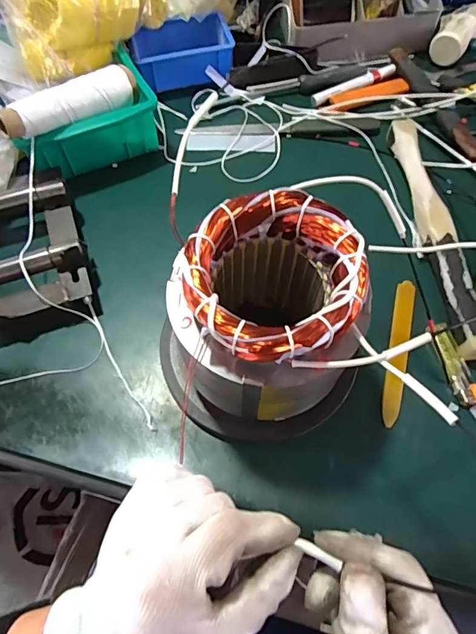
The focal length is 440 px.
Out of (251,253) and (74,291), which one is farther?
(74,291)

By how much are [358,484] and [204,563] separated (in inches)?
8.75

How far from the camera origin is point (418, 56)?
27.03 inches

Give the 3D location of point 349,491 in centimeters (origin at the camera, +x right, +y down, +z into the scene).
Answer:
(9.9, 15.4, 39.0)

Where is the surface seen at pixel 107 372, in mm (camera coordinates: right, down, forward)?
(-134, 57, 451)

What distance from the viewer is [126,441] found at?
0.420 m

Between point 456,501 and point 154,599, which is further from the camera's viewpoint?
point 456,501

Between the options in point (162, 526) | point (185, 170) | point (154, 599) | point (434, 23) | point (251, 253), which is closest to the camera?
point (154, 599)

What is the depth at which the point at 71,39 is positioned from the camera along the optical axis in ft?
1.754

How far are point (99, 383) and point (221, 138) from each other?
1.225 ft

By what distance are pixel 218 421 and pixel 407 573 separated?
0.218 meters

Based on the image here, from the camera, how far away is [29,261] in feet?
1.496

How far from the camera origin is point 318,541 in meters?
0.243

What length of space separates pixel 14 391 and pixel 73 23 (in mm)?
431

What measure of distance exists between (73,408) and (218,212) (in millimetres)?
248

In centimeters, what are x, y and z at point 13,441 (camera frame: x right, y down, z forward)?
(-21.2, 11.8, 41.8)

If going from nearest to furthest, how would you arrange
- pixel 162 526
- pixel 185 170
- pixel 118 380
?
pixel 162 526, pixel 118 380, pixel 185 170

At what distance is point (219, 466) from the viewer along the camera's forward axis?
407mm

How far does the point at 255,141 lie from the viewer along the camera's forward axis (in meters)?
0.605

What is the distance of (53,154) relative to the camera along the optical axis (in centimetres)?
53.4

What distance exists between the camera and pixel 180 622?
0.208 metres

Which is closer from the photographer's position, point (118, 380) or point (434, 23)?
point (118, 380)

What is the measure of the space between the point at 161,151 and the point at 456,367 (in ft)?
1.477
